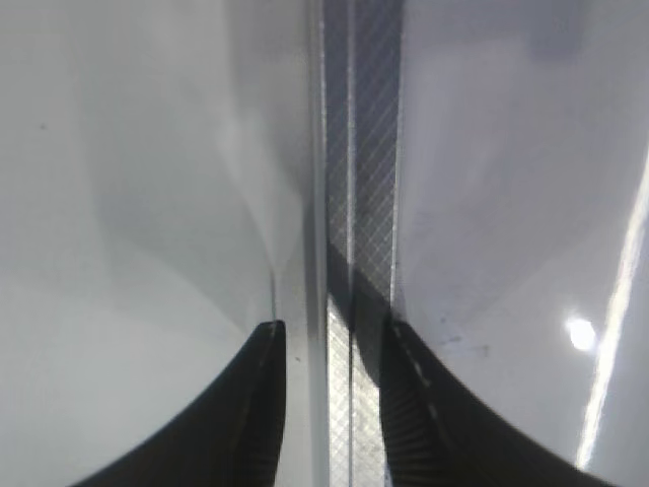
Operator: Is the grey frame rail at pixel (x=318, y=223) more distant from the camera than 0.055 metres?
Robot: yes
